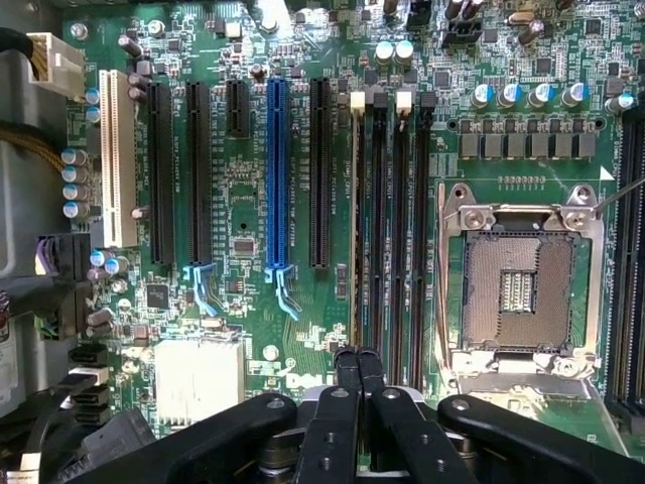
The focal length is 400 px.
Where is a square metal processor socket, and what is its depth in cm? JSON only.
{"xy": [519, 283], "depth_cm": 19.0}
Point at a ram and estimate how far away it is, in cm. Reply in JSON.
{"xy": [358, 223], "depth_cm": 19.5}
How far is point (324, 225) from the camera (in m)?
0.195
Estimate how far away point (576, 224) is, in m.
0.181
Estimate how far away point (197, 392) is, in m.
0.204
